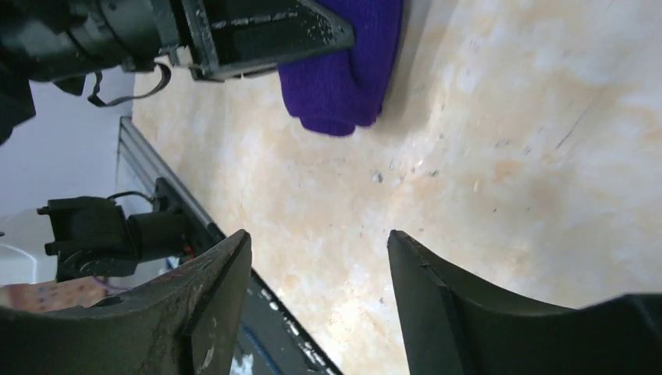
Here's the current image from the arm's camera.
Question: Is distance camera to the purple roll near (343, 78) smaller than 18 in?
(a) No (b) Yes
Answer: b

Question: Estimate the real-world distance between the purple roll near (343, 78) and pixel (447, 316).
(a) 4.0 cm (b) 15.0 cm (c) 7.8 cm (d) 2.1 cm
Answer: b

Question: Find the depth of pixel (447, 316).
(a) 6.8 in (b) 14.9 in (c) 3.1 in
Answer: c

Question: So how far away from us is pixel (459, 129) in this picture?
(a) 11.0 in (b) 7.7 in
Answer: b

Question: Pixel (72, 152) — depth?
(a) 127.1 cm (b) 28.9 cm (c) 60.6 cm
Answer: c

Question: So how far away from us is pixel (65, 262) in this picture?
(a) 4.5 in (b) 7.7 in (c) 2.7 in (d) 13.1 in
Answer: d

